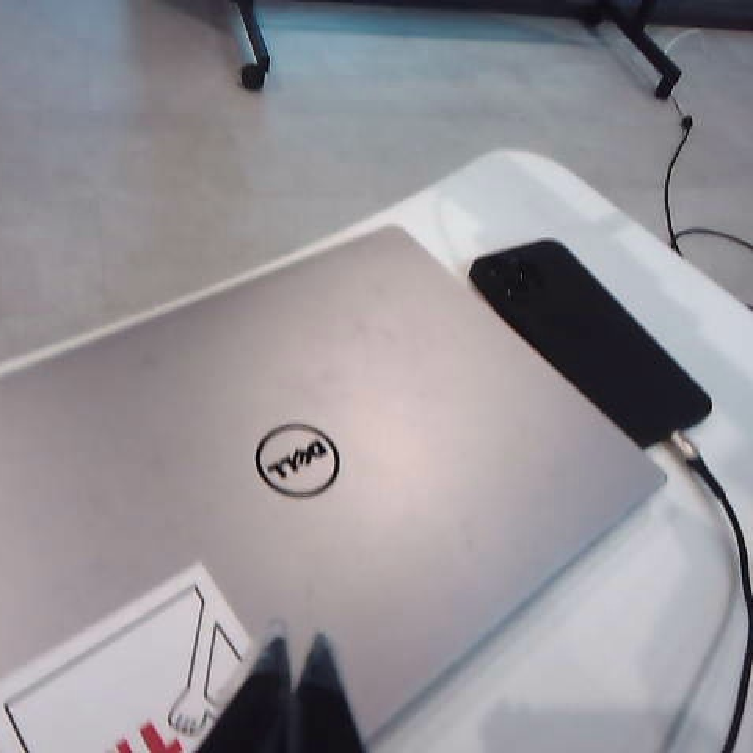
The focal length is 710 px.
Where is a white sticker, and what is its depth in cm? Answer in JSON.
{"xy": [135, 686], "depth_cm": 26.5}
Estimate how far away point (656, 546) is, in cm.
36.8
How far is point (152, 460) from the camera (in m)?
0.325
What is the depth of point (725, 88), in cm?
238.1
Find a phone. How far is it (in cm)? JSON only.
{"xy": [535, 283], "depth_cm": 47.0}
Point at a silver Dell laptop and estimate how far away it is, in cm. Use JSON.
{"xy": [330, 432], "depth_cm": 35.3}
